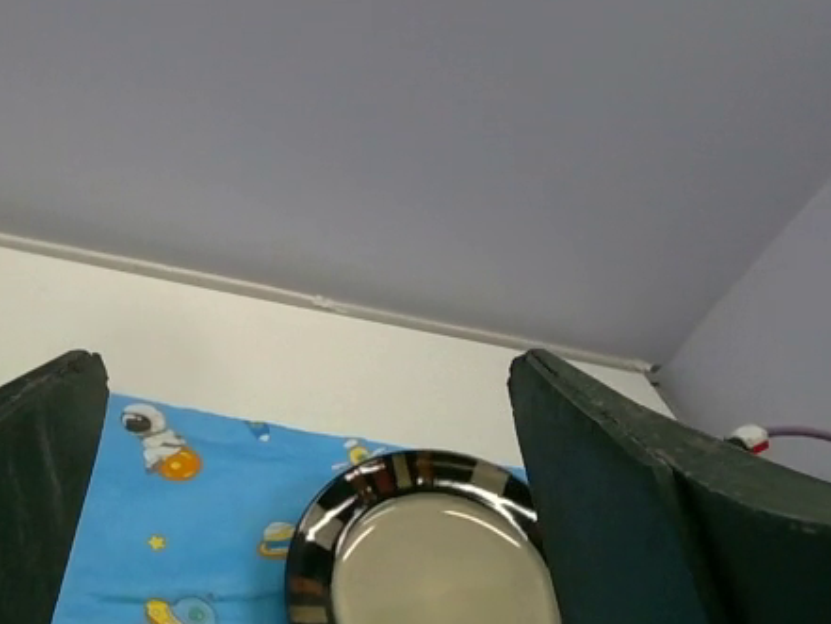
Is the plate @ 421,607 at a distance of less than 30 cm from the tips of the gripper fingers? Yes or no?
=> no
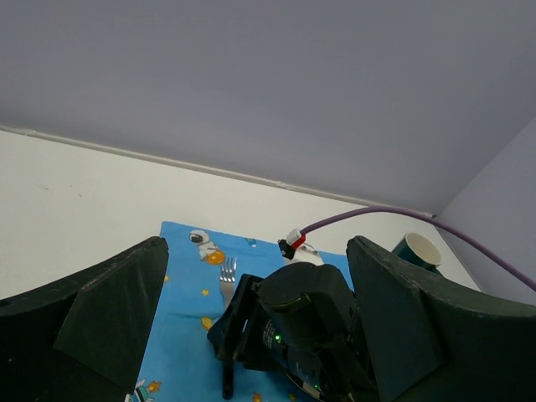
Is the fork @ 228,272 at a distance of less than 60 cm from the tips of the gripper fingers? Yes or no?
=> yes
